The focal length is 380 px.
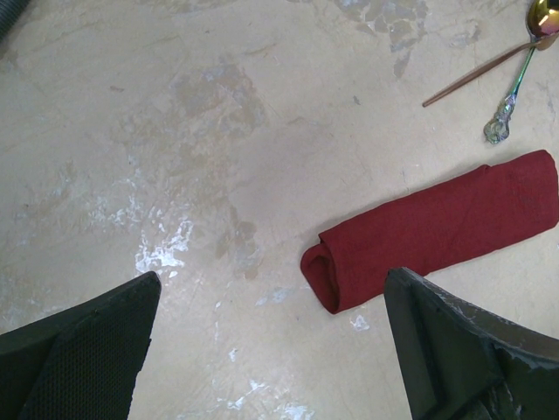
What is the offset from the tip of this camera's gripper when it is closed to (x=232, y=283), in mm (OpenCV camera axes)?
(-45, 46, 225)

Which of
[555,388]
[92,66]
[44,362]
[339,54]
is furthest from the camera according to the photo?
[339,54]

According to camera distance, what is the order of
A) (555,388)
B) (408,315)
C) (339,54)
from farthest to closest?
(339,54) > (408,315) > (555,388)

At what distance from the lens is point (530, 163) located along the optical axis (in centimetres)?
37.5

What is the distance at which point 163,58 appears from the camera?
37.2 centimetres

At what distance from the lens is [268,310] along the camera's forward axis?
37.6cm

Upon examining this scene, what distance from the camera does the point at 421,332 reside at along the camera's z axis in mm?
117

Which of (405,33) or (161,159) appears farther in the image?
(405,33)

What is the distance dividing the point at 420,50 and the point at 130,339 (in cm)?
40.8

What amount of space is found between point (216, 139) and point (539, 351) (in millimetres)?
339

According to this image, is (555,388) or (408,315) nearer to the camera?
(555,388)

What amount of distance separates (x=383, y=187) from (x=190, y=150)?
20.0 cm

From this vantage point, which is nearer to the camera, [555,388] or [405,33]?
[555,388]

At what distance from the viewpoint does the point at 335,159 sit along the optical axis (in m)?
0.388

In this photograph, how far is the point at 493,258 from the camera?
0.405 meters

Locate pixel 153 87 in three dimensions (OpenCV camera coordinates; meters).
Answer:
(-0.122, -0.119, 0.370)

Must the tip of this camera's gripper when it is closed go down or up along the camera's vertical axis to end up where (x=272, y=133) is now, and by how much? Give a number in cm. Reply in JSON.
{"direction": "up", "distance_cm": 10.4}

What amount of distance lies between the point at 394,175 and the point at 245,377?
257 millimetres

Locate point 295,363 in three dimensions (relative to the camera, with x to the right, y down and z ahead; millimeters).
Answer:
(17, 155, 377)

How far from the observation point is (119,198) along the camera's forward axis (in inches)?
14.32

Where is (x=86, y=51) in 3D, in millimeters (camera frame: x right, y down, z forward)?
(-184, -151, 364)

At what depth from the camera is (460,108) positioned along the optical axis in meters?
0.406

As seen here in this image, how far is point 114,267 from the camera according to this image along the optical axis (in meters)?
0.362

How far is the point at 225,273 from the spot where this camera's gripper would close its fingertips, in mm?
233

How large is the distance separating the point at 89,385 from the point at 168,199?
283 millimetres

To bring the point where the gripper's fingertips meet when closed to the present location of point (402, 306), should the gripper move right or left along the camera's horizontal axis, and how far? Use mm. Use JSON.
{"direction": "right", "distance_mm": 46}

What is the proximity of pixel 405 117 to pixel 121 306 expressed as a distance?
36.1 centimetres
